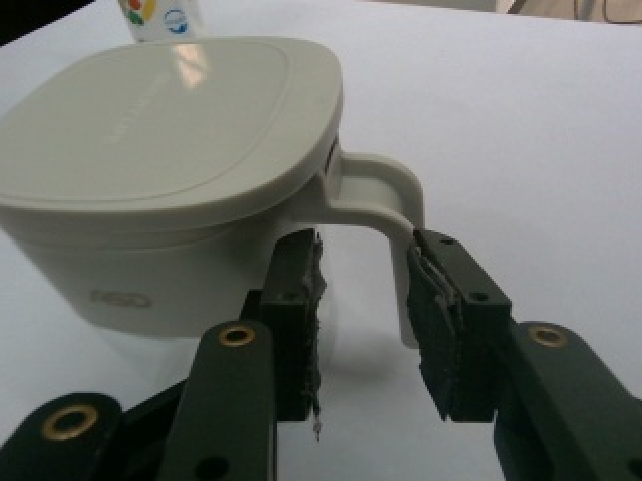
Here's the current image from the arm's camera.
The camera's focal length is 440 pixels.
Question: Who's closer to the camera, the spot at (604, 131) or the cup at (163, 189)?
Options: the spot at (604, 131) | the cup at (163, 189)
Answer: the cup at (163, 189)

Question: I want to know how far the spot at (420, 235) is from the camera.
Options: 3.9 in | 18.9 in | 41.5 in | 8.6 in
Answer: 3.9 in

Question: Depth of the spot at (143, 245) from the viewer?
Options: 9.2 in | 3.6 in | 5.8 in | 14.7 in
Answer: 3.6 in

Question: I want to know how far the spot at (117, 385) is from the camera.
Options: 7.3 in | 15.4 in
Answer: 7.3 in

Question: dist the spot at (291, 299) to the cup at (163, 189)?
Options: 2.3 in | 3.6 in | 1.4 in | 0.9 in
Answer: 1.4 in

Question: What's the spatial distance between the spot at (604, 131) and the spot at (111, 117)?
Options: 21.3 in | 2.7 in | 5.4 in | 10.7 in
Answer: 10.7 in

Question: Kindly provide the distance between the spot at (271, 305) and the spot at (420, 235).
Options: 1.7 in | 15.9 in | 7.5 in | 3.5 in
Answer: 1.7 in

